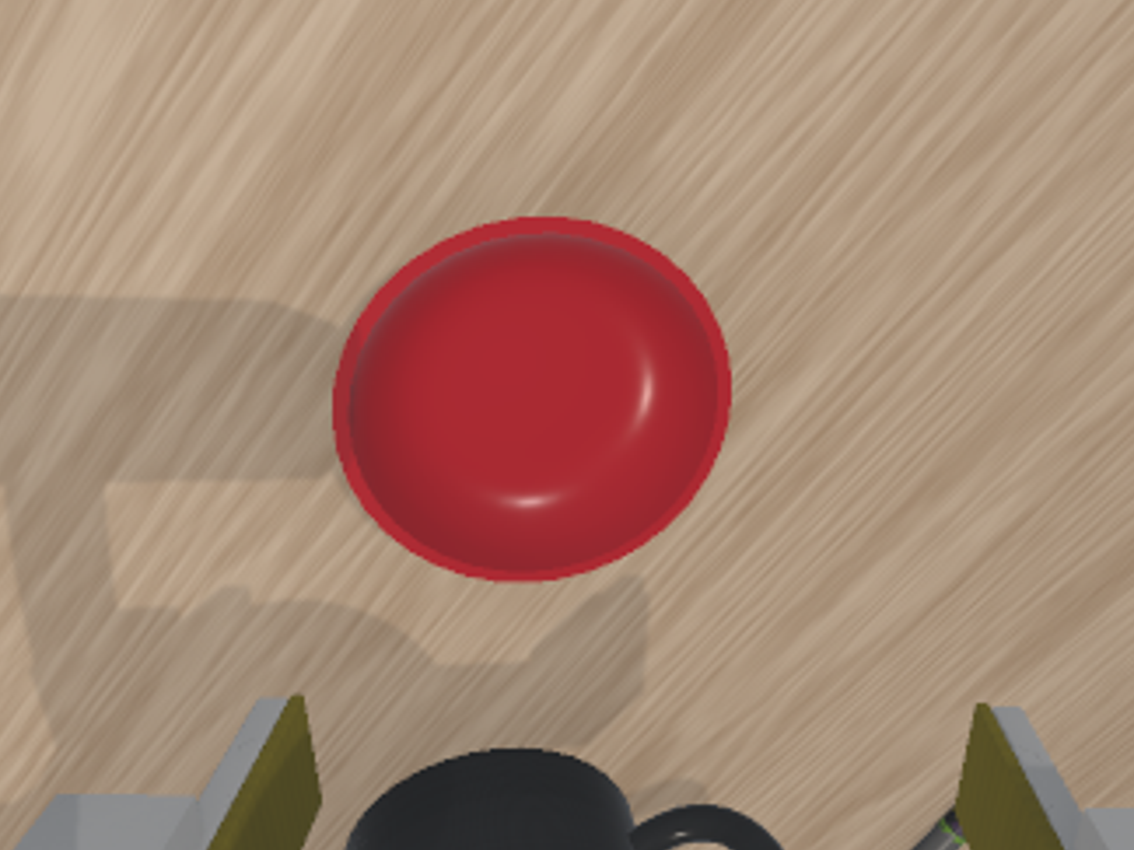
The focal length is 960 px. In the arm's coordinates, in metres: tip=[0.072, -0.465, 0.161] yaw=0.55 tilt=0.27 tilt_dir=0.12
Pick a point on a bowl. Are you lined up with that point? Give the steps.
Bowl: at (533, 400)
Spot straight below the gripper: (525, 416)
Offset right in the picture ≈ 0.002 m
Offset up in the picture ≈ 0.003 m
Picture right, in the arm's axes = (cos(yaw), sin(yaw)) = (cos(0.55), sin(0.55)) = (0.853, 0.523)
Picture up, in the arm's axes = (-sin(yaw), cos(yaw)) = (-0.523, 0.853)
Move = offset right * picture right + offset up * picture up = 0.002 * (0.853, 0.523) + 0.003 * (-0.523, 0.853) = (0.000, 0.004) m
New position = tip + move = (0.072, -0.465) + (0.000, 0.004) = (0.072, -0.461) m
Distance to move = sqrt(0.000^2 + 0.004^2) = 0.004 m
Lined up (within 0.02 m)? 0.004 < 0.02, so yes
